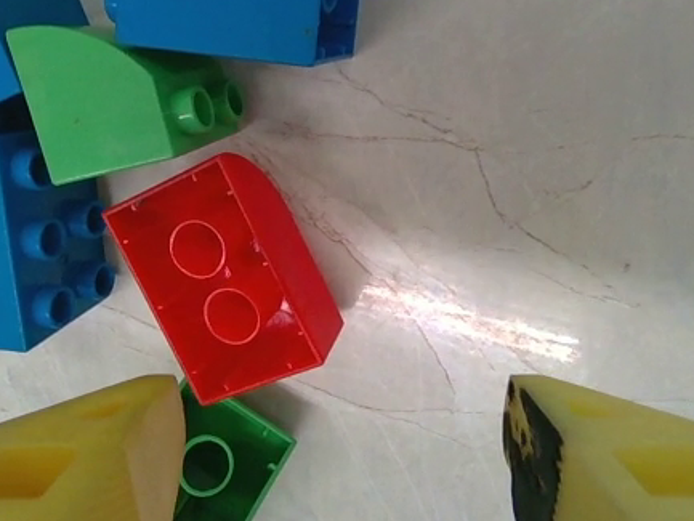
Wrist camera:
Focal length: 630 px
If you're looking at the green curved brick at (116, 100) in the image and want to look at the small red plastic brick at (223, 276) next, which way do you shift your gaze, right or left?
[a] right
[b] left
a
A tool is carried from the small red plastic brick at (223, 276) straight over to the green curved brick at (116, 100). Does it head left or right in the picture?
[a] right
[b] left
b
